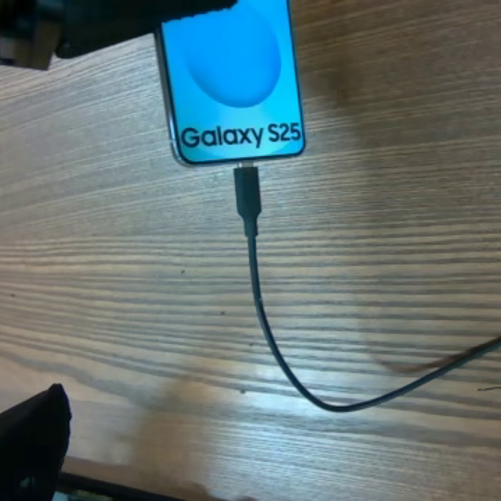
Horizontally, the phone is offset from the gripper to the left.
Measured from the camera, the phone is 8 in away.
